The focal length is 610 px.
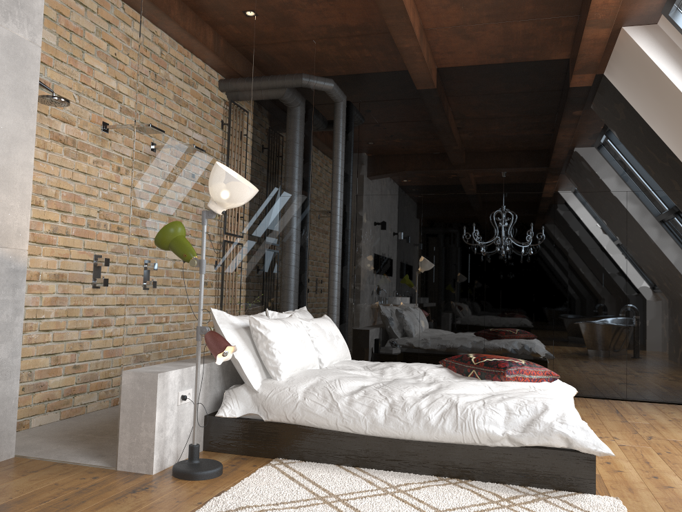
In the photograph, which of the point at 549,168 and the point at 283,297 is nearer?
the point at 283,297

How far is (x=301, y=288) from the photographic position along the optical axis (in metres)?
5.67

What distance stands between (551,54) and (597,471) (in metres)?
4.27

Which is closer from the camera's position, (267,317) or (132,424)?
(132,424)

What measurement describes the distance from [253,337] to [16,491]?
1.42m

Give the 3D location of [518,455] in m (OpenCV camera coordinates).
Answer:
(0.87, 0.99, 3.03)

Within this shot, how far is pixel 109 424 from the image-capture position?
13.4 feet

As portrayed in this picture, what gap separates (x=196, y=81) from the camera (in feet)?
12.4

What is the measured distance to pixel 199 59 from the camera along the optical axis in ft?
12.5

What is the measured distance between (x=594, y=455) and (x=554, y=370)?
322 cm

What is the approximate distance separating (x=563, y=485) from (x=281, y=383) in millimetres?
1557

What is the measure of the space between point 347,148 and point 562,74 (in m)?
2.33

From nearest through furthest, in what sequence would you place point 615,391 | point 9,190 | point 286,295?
point 9,190 → point 286,295 → point 615,391

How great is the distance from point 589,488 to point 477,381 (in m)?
1.11

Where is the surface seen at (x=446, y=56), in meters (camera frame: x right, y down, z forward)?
(1.07, -2.03, 6.22)

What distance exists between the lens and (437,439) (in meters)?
3.12

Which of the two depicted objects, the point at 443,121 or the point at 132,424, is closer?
the point at 132,424

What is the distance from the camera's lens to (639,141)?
5948 millimetres

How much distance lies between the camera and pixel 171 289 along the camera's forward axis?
3.53 meters

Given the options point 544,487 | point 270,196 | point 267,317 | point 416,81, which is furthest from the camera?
point 416,81

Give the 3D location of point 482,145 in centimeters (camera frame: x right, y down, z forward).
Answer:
(147, -114, 636)

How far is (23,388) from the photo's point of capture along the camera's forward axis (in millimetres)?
3845

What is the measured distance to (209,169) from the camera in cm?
395
